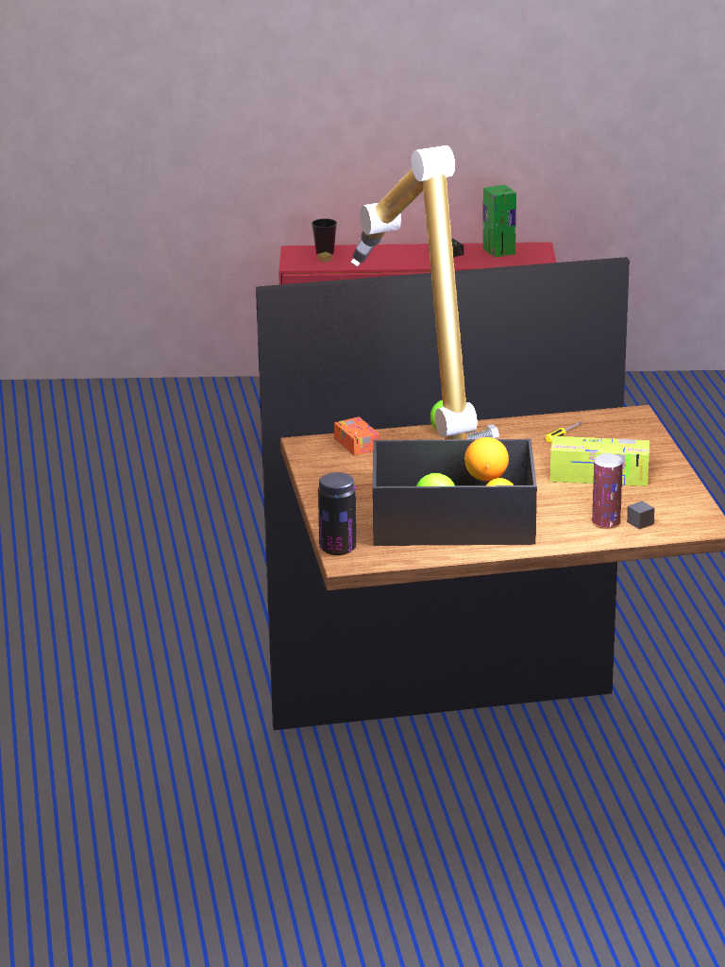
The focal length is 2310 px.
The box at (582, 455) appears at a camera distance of 4.5 m.
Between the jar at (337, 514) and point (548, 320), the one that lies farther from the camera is point (548, 320).
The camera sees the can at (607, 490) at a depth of 4.3 m.
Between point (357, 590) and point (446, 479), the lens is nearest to point (446, 479).
